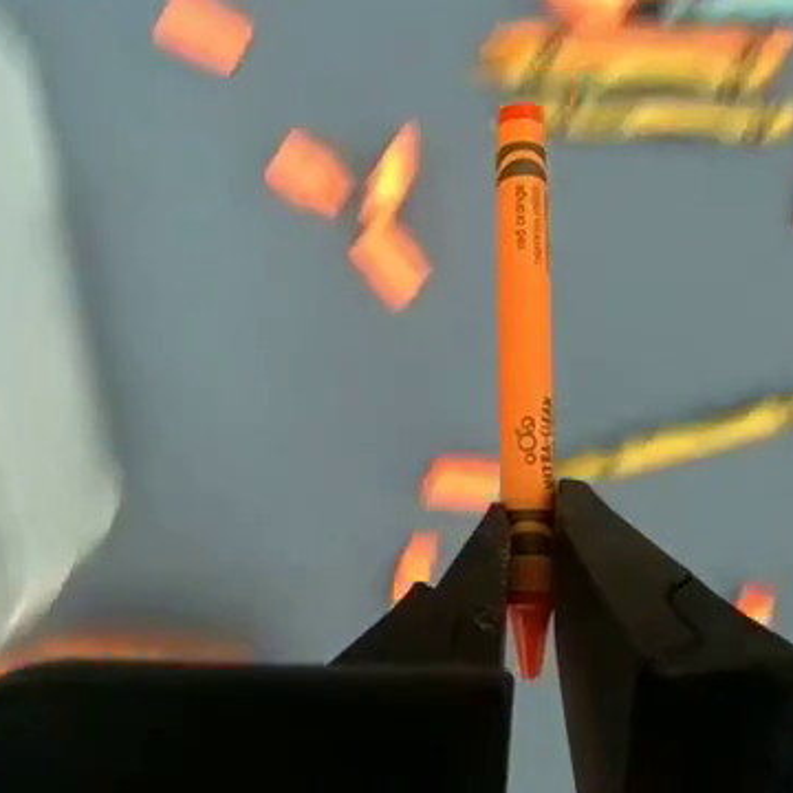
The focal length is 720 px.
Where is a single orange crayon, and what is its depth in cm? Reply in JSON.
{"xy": [523, 377], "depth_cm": 10.3}
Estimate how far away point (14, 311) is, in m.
0.23
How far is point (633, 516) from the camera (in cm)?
23.5
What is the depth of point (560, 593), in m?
0.09
